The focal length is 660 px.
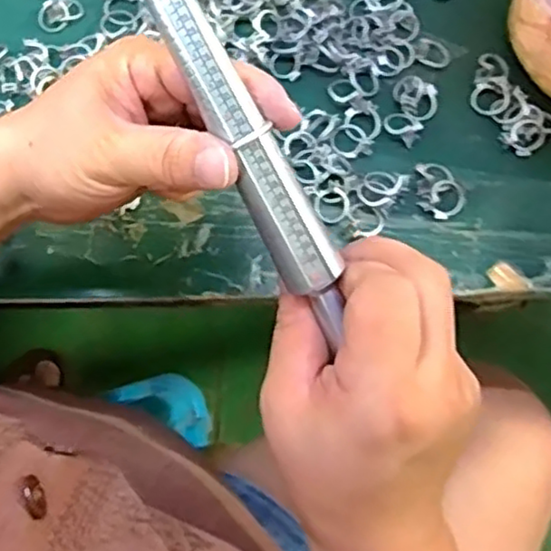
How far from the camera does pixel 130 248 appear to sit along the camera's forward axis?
34.9cm

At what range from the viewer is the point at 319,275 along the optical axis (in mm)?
249

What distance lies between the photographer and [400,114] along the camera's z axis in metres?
0.377

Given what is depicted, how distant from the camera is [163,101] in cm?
25.1

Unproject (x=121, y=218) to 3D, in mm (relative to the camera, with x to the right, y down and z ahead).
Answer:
(-84, -31, 350)

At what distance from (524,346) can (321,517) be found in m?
1.018

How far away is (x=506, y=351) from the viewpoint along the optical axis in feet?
3.910

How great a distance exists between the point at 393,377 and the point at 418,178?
0.552ft

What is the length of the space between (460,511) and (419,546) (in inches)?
9.32

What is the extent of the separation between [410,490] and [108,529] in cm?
10.1

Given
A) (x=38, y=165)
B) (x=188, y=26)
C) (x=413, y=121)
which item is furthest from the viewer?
(x=413, y=121)

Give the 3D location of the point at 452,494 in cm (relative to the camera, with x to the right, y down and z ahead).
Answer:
(11.2, 13.9, 48.0)

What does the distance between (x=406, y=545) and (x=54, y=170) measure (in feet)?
0.601

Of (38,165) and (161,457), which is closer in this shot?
(38,165)

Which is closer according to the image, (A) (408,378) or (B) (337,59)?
(A) (408,378)

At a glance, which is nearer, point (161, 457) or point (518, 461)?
point (161, 457)

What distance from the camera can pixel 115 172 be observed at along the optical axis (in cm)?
23.9

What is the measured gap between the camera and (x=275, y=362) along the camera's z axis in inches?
10.37

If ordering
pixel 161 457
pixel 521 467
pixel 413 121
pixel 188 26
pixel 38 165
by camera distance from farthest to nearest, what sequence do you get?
pixel 521 467 → pixel 413 121 → pixel 161 457 → pixel 38 165 → pixel 188 26

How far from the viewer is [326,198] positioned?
36.1 cm

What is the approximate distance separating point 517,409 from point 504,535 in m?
0.081

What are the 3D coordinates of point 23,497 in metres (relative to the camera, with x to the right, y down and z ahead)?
(-0.074, 0.064, 0.196)

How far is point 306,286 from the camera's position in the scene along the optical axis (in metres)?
0.250
